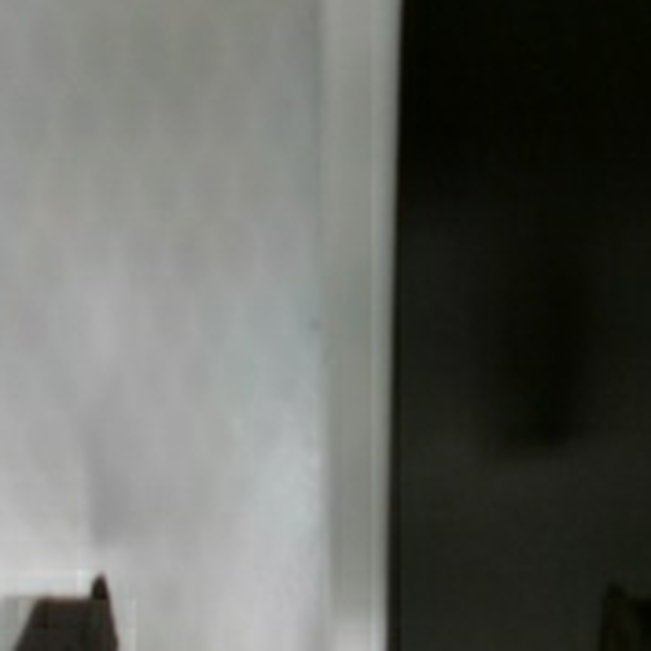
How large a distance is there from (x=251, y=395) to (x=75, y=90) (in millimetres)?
36

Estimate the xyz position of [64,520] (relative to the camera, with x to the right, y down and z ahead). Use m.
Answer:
(-0.043, 0.018, 0.095)

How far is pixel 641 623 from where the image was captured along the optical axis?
0.250 feet

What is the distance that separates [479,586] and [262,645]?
1.52 inches

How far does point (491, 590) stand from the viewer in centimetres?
10.3

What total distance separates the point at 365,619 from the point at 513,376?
0.113ft

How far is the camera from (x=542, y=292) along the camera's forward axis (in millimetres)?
92

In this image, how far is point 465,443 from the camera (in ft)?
0.32

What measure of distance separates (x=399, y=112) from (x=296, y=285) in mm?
23

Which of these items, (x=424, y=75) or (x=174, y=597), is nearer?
(x=424, y=75)

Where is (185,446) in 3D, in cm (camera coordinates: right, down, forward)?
(-2.3, 1.1, 9.3)

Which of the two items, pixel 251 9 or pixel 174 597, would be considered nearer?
pixel 251 9

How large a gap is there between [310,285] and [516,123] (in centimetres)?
3.3

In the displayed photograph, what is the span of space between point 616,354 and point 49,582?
0.315 ft

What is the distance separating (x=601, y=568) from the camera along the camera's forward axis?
10.3 cm

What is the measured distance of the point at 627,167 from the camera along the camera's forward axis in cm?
8.8

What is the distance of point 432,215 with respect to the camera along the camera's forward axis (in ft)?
0.28

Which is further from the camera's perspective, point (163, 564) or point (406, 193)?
point (163, 564)

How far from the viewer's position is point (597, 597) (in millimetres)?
105

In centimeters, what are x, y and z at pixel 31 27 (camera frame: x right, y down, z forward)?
(-4.0, -2.3, 7.8)

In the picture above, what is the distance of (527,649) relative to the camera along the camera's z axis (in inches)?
4.19
